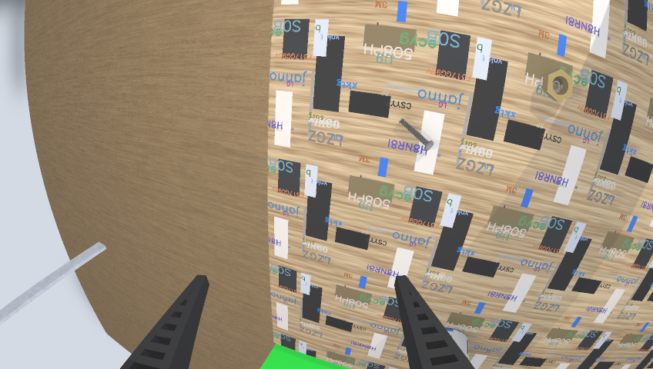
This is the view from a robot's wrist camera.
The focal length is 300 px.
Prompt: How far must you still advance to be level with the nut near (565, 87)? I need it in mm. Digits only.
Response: 125

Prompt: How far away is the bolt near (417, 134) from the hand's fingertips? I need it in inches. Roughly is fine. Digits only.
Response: 8

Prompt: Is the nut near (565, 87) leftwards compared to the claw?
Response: Nope

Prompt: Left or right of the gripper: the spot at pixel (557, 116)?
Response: right

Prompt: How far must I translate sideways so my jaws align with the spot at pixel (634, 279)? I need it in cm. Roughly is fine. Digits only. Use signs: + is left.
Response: -40

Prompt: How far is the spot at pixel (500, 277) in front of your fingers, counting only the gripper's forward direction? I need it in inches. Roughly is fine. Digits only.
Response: 4

